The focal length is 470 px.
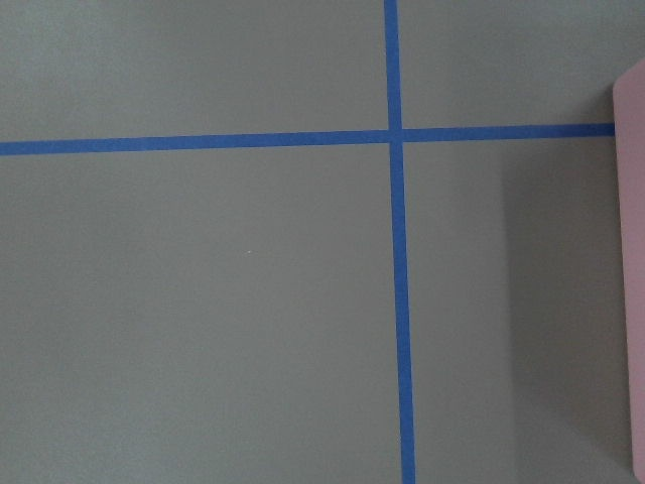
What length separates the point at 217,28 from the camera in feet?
1.164

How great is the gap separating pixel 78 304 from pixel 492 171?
32.5 cm

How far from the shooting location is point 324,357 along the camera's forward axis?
0.348 meters

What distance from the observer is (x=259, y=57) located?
0.354m

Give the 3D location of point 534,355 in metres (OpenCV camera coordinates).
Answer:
(0.157, 0.082, 0.347)

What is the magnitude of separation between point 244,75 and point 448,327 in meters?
0.243

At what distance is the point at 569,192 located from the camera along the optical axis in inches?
13.80

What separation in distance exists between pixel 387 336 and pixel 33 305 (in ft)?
0.871

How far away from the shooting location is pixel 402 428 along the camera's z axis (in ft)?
1.137

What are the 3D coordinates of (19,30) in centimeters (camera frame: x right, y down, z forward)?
(-23.2, -16.3, 35.5)

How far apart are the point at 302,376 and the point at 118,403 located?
13.9 cm

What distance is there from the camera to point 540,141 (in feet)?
1.154

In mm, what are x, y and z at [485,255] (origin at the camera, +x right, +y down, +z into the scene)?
(121, 8, 349)

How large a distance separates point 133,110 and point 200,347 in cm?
18.5

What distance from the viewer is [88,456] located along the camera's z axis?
1.139ft

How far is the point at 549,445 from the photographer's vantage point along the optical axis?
1.133 feet

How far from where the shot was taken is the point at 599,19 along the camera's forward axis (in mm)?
354

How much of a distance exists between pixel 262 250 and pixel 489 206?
173 millimetres
